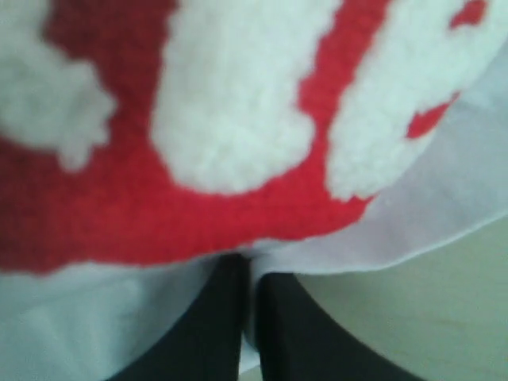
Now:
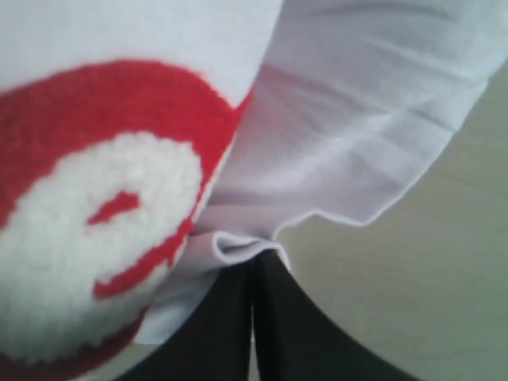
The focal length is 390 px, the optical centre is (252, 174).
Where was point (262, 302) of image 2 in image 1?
on the gripper
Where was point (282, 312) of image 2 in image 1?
on the gripper
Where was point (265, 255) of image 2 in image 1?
on the gripper
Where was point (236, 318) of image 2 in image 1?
on the gripper
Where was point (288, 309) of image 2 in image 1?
on the gripper
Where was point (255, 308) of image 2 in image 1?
on the gripper
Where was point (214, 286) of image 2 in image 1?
on the gripper
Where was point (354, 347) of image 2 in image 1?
on the gripper
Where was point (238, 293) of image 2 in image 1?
on the gripper
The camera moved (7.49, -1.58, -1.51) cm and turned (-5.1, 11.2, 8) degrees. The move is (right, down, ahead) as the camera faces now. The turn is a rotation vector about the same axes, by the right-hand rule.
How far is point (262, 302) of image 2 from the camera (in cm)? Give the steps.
Same point in image 1: it moves with the camera, so can't triangulate
Depth by eye ≈ 9.5 cm
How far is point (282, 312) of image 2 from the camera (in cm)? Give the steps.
Same point in image 1: it moves with the camera, so can't triangulate
Depth by eye ≈ 8.1 cm
